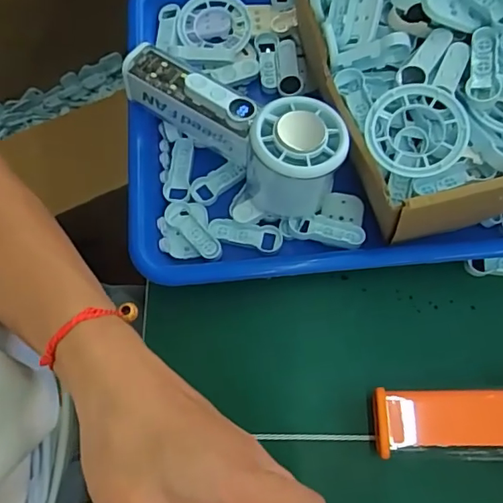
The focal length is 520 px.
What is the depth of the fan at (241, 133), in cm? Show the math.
Endpoints: (122, 73), (348, 149)
Actual size ≈ 15.5 cm
Apparent size = √((348 − 122)² + (149 − 73)²) = 238 px
Depth = focal length × actual size ÷ apparent size = 520 × 15.5 ÷ 238 = 33.9 cm
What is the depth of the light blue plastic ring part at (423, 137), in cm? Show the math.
Endpoints: (364, 131), (470, 131)
Actual size ≈ 6.1 cm
Apparent size = 470 − 364 = 106 px
Depth = focal length × actual size ÷ apparent size = 520 × 6.1 ÷ 106 = 29.9 cm
